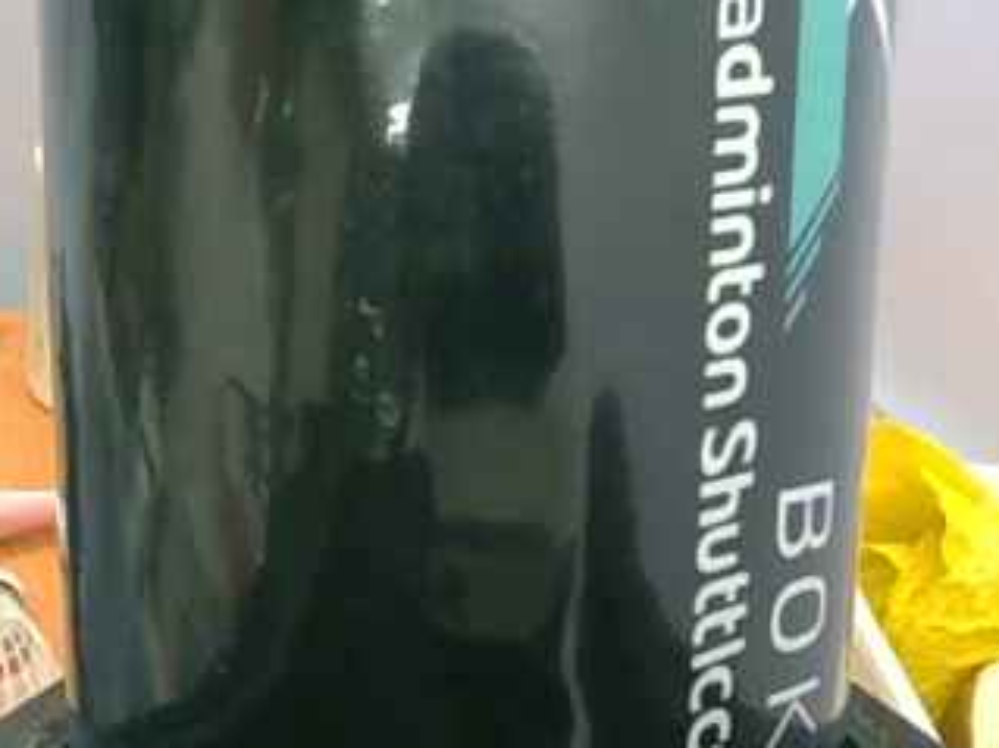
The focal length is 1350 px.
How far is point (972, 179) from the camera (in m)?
0.786
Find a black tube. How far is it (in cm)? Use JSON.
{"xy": [465, 39], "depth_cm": 7.8}
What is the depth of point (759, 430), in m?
0.089
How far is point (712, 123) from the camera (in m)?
0.083
